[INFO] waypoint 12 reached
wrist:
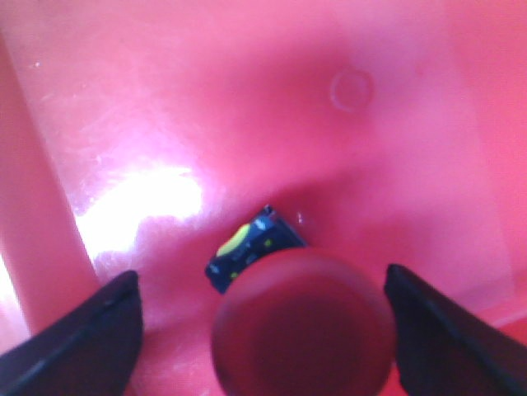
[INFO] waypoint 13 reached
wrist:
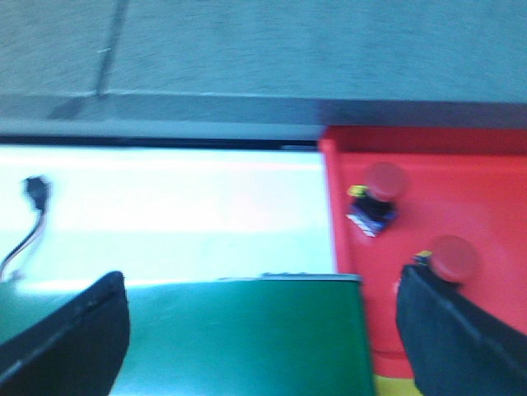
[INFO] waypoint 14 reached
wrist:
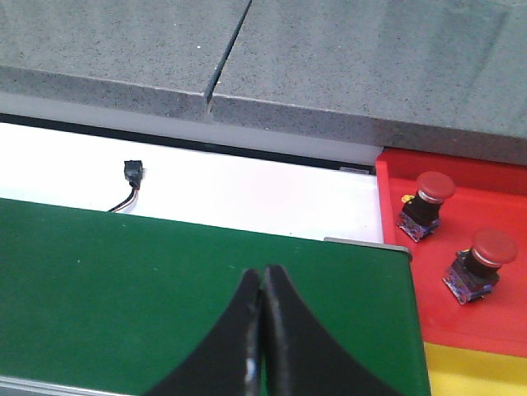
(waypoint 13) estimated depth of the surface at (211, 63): 15.7 inches
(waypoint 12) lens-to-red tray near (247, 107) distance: 6.2 inches
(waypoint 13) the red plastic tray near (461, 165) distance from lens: 17.9 inches
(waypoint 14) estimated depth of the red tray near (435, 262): 17.5 inches
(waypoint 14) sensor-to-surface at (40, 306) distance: 12.3 inches
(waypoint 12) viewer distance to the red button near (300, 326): 3.2 inches
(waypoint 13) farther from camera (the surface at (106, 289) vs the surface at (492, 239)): The surface at (492, 239)
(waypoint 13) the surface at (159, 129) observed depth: 17.4 inches
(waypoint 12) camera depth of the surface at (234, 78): 6.2 inches
